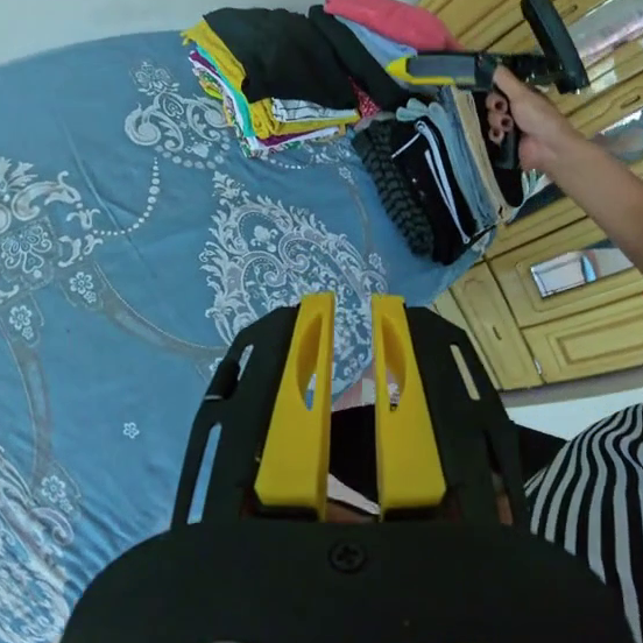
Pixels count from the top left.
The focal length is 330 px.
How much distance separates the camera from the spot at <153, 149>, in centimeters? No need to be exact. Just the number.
61
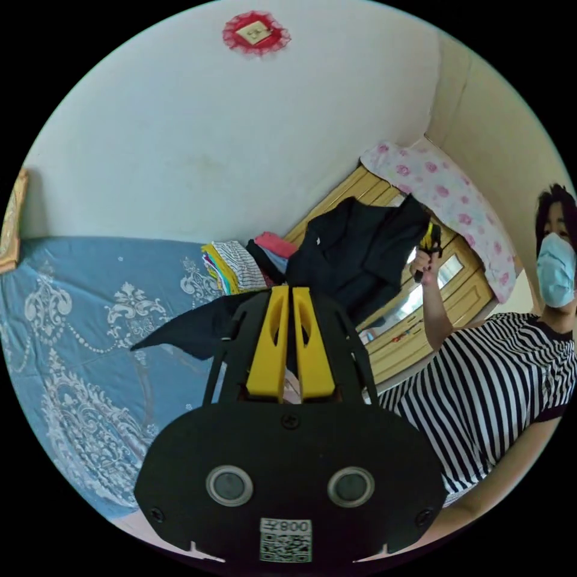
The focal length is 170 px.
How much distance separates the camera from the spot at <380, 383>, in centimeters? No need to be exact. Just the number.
175
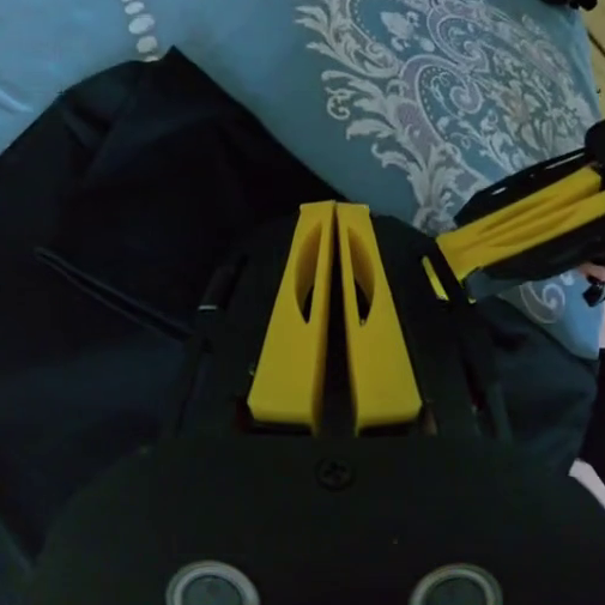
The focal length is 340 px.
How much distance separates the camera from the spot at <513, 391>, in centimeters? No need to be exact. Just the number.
25
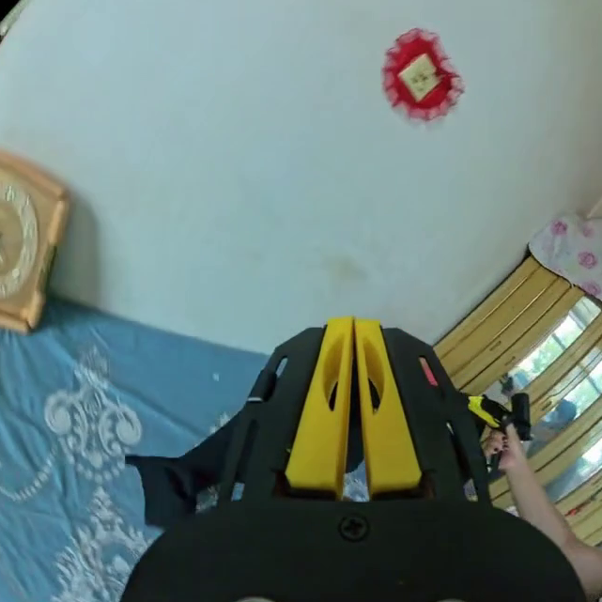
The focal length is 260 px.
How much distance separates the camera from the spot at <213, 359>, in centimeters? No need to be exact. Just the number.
98
